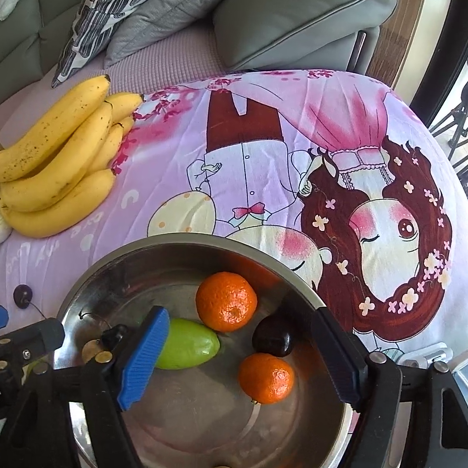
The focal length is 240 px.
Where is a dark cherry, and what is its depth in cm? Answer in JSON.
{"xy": [273, 336], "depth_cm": 14.6}
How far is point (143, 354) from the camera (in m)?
0.079
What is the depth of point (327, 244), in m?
0.178
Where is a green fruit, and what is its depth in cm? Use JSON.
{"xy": [191, 344], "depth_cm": 14.0}
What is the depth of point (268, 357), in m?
0.137
